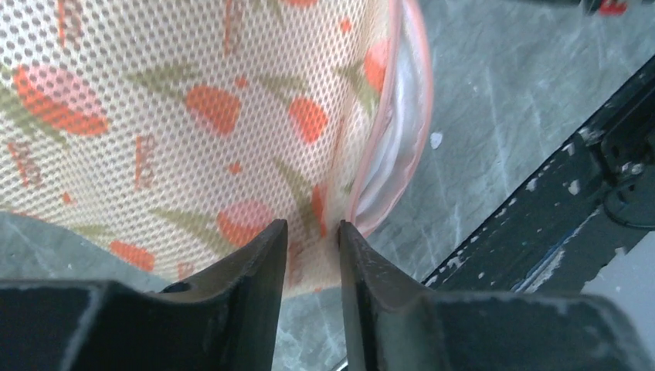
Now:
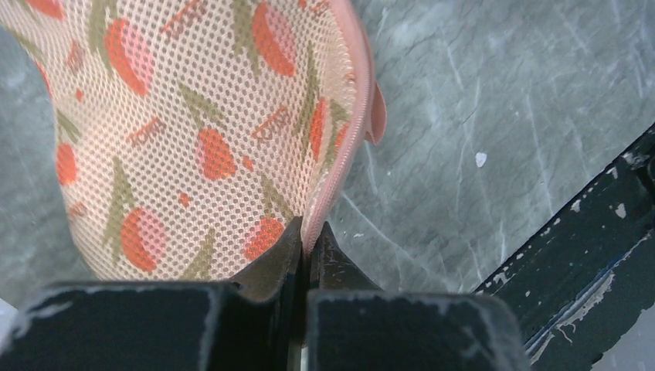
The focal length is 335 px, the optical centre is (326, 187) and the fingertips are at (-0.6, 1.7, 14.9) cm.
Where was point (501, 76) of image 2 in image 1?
[460, 47]
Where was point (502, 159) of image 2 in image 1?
[458, 139]
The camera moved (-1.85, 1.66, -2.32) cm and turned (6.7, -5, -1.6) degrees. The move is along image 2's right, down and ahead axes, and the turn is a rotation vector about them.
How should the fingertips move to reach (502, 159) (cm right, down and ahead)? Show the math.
In image 1: (458, 139)
Lens distortion: small
Without the rotation = (458, 139) rotated by (-6.7, 5, 1.6) degrees = (492, 182)
Shift in y = 182 − 159 = 23 px
Pixels from centre = 182 − 187 = -5 px
Depth = (focal length × move down − pixels from centre × move ahead) / shift = (335 × 1.66 − (-5) × (-2.32)) / 23 = (556.1 − 11.6) / 23 = 544.5 / 23 = 23.7 cm
Right of the camera = (x − centre x) × depth / focal length = (502 − 326) × 23.7 / 335 = 12.5 cm
Down from the camera = (y − centre y) × depth / focal length = (159 − 187) × 23.7 / 335 = -2.0 cm
Offset = (right, down, depth) − fingertips = (12.5, -2.0, 23.7) − (-0.6, 1.7, 14.9) = (13.1, -3.7, 8.8) cm
Between the fingers? no
